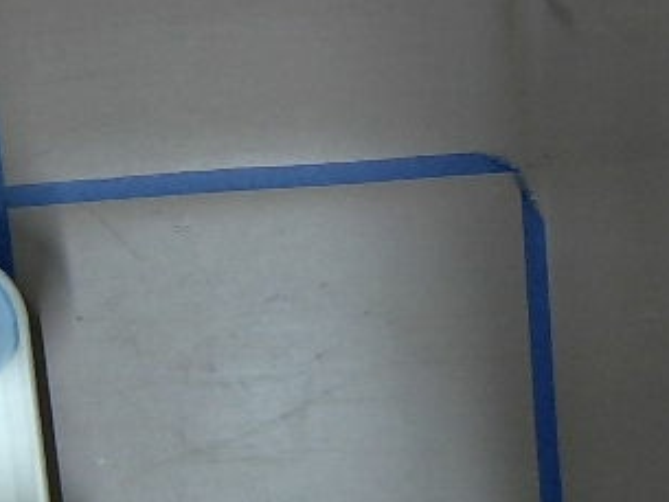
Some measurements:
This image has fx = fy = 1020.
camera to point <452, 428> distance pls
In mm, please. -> 468
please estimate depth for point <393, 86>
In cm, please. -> 44.6
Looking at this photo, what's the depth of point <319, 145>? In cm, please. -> 45.4
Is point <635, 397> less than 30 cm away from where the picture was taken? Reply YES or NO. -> NO
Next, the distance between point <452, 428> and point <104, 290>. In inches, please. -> 6.7
